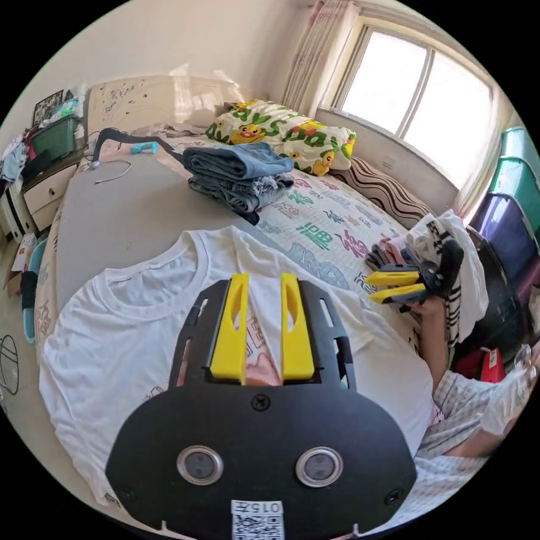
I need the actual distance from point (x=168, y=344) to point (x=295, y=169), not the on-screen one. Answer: About 129.4 cm
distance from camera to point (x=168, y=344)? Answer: About 23.2 cm
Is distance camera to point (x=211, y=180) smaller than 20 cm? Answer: No
